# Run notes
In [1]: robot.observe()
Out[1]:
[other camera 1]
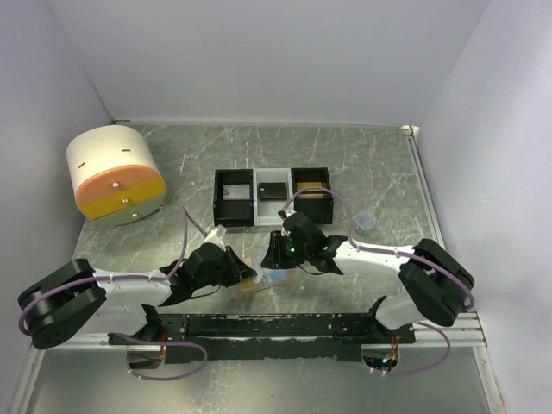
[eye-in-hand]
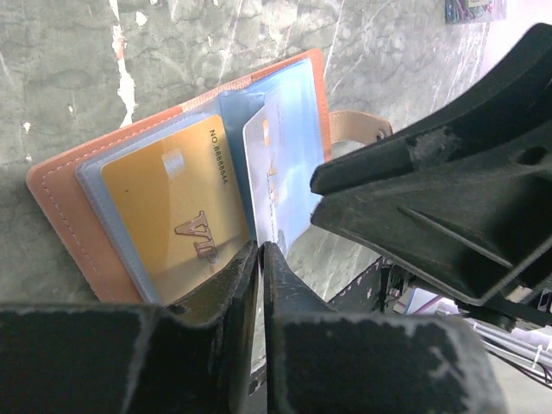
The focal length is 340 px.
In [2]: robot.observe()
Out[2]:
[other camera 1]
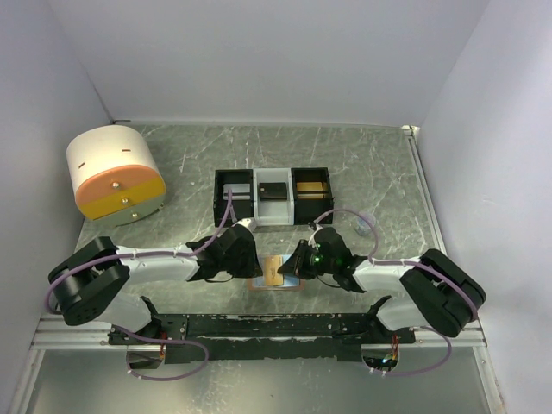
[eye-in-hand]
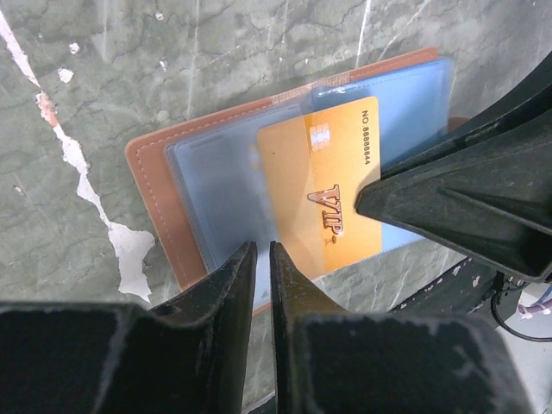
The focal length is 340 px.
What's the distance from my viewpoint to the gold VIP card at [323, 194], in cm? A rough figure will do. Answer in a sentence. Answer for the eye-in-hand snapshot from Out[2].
The distance between the lens and the gold VIP card at [323, 194] is 15 cm.

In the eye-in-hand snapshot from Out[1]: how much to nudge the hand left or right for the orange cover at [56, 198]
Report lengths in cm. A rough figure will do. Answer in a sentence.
To be in line with the orange cover at [56, 198], the fingertips should slide 7 cm left.

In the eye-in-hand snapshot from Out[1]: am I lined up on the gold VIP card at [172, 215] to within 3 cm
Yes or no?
no

